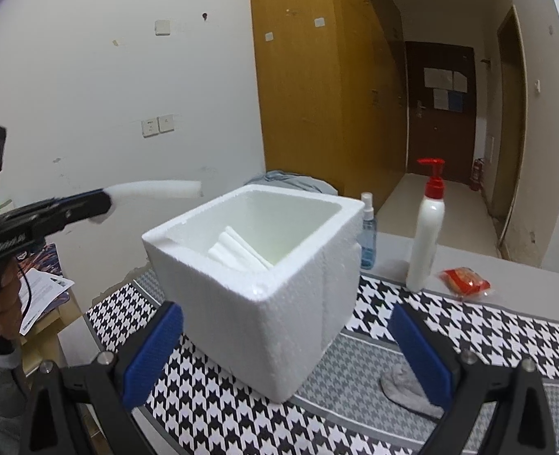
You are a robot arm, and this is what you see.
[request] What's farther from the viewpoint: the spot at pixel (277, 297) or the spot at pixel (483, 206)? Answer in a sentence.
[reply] The farther one is the spot at pixel (483, 206).
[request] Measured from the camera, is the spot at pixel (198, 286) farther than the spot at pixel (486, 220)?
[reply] no
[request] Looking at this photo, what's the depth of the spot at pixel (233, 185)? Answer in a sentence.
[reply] That's 1.54 m.
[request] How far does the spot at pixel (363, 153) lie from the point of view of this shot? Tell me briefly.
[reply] Somewhere near 1.67 m.
